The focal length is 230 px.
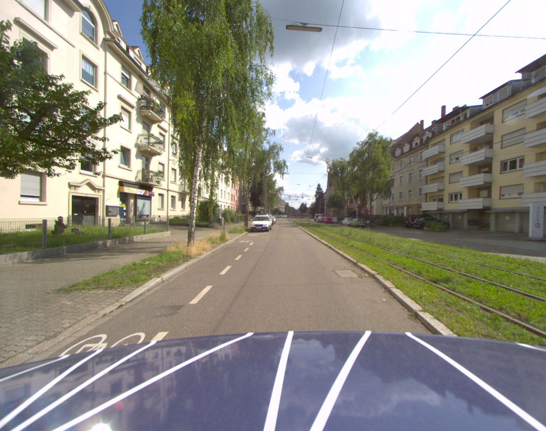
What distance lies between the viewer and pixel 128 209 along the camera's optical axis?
66.9 feet

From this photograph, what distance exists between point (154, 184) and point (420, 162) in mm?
40487

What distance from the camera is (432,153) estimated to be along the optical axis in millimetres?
33277

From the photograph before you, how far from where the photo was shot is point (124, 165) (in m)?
20.4

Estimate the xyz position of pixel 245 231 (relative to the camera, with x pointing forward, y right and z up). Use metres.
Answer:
(20.02, -2.29, -1.42)

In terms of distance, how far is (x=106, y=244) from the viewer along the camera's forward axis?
31.4 ft

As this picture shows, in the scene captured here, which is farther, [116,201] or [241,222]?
[241,222]

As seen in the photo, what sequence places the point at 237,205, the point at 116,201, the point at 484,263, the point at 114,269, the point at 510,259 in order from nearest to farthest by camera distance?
1. the point at 114,269
2. the point at 484,263
3. the point at 510,259
4. the point at 116,201
5. the point at 237,205

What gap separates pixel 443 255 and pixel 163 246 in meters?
12.5

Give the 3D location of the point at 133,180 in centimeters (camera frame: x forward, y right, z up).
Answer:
(2087, -1189, 304)

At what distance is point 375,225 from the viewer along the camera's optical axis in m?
39.3

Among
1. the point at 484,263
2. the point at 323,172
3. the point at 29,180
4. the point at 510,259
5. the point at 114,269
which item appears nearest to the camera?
the point at 114,269

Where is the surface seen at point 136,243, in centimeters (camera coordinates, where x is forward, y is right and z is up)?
(1146, -640, -134)

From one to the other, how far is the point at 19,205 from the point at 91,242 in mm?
6155

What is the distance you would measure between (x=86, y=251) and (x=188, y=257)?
367 cm

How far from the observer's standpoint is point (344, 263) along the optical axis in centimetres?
743

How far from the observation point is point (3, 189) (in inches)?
460

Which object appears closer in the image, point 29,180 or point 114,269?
point 114,269

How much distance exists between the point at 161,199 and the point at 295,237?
1680cm

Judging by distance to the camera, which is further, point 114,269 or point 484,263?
point 484,263

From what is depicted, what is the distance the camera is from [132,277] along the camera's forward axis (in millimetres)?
6022

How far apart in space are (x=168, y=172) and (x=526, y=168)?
119ft

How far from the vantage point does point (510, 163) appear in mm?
23773
